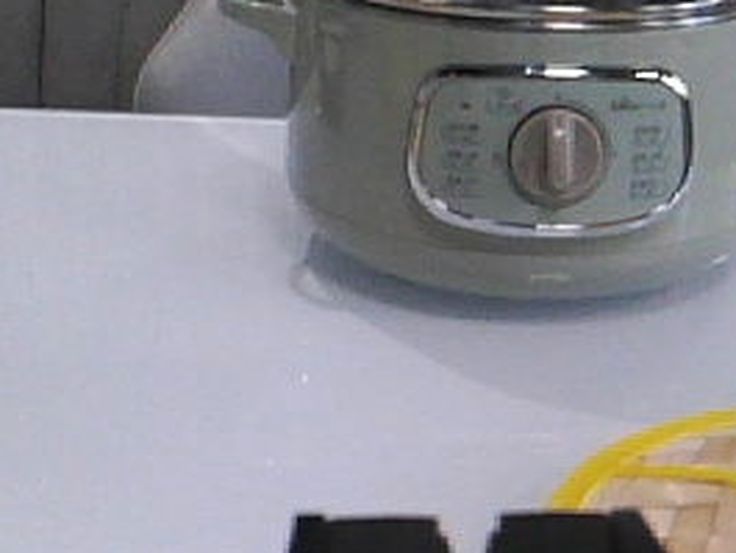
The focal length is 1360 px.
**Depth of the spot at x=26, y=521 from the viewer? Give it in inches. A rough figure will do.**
19 in

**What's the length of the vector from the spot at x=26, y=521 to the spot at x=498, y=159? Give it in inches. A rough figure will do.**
9 in

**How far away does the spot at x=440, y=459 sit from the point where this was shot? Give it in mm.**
512 mm

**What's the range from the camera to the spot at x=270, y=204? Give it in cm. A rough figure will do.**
76 cm

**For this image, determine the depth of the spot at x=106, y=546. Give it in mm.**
463 mm

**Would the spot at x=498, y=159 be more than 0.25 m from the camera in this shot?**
yes

